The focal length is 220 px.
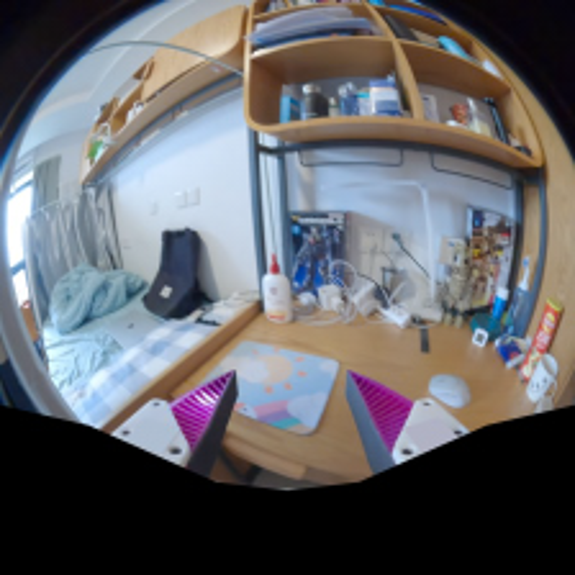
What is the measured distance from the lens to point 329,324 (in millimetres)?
635

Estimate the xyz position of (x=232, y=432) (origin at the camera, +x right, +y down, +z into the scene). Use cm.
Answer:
(-9.7, 25.4, 32.2)

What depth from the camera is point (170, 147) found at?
37.27 inches

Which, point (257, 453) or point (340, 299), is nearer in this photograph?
point (257, 453)

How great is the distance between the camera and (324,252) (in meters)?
0.723

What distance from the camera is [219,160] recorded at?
857 mm

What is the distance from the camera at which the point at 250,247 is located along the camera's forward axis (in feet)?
3.091

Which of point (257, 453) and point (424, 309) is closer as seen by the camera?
point (257, 453)

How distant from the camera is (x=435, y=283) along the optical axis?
0.597 meters

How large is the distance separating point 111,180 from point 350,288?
2128 millimetres

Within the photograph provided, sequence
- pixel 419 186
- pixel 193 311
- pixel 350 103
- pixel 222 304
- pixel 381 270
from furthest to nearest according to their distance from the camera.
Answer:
pixel 193 311
pixel 222 304
pixel 381 270
pixel 419 186
pixel 350 103

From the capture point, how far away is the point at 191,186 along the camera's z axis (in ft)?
3.179

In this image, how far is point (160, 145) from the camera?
3.198 ft

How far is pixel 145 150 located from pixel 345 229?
137.1 cm

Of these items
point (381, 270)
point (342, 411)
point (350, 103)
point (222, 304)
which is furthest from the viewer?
point (222, 304)

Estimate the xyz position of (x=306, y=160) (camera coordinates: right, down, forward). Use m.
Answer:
(0.066, -0.444, 0.699)

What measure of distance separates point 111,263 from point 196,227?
4.179 feet

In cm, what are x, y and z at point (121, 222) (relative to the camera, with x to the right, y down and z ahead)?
(-136.3, -53.2, 140.2)

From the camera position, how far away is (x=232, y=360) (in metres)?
0.510

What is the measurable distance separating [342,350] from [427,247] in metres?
0.445

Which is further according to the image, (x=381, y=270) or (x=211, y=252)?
(x=211, y=252)

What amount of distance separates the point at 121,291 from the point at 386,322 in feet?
4.807

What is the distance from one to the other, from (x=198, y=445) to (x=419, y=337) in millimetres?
612
